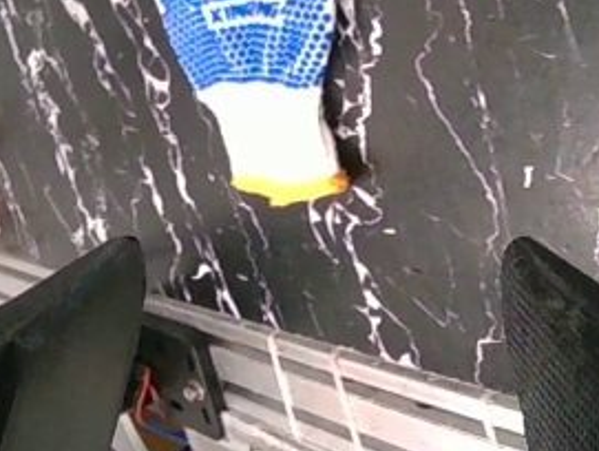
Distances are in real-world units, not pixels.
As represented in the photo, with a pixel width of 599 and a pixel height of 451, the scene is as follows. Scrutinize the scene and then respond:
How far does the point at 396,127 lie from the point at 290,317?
14.2cm

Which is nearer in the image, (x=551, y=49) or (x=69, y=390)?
(x=69, y=390)

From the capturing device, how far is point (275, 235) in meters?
0.412

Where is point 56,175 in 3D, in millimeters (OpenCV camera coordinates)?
(-162, -34, 585)

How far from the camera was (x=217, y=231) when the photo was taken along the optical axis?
1.478 ft

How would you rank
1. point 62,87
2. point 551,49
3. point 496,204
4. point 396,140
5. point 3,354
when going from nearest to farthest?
1. point 3,354
2. point 551,49
3. point 496,204
4. point 396,140
5. point 62,87

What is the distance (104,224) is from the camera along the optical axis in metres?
0.555

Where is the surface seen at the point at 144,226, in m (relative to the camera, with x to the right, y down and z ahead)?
(-0.090, 0.000, 0.515)

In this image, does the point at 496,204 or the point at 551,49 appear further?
the point at 496,204

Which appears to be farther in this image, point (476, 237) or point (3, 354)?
point (476, 237)

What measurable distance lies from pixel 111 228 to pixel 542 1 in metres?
0.361

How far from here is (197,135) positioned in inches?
16.91

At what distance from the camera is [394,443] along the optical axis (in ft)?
1.327

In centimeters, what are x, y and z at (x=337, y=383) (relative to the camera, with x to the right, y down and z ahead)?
(1.8, 7.5, 42.2)

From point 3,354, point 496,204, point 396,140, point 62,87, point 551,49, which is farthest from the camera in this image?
point 62,87

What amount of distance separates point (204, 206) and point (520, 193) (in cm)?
20.4

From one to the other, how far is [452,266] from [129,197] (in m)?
0.246

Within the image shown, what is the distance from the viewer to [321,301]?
405 millimetres

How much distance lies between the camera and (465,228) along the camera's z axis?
31.5cm

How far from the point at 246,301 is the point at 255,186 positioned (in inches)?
3.75

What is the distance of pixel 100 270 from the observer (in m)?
0.128

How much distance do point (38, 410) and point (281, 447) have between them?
1.291ft

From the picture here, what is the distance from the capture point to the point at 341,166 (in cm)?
35.4
